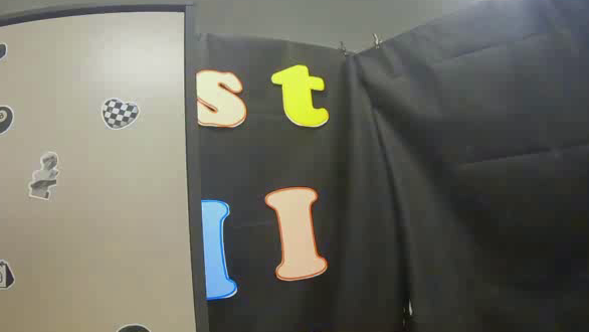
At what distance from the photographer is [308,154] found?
1134mm

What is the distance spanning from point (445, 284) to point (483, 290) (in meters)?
0.11

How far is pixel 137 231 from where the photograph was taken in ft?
1.08

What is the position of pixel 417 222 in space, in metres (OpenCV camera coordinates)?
(0.349, 0.163, 0.836)

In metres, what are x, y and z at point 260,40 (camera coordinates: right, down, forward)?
(-0.106, -0.569, 1.192)

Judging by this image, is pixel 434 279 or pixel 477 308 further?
pixel 434 279

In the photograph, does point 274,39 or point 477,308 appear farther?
point 274,39

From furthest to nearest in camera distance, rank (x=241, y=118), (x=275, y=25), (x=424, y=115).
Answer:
(x=275, y=25)
(x=241, y=118)
(x=424, y=115)

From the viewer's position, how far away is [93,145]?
1.093ft

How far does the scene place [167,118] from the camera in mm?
379

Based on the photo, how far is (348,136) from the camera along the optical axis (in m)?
1.13

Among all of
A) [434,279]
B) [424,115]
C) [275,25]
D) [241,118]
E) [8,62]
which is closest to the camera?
[8,62]

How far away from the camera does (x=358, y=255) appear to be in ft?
3.14

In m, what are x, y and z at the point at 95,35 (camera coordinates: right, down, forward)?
(-0.268, -0.231, 0.368)

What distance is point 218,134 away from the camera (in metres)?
1.07

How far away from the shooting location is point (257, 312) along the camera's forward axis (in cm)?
96.9

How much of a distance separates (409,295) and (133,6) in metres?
0.97

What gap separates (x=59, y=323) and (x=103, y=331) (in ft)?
0.19

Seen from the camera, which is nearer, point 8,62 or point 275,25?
point 8,62

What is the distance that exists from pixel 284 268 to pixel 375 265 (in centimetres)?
30.9

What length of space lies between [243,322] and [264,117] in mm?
812

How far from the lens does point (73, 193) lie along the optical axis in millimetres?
309

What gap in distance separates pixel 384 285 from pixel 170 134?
0.78 m
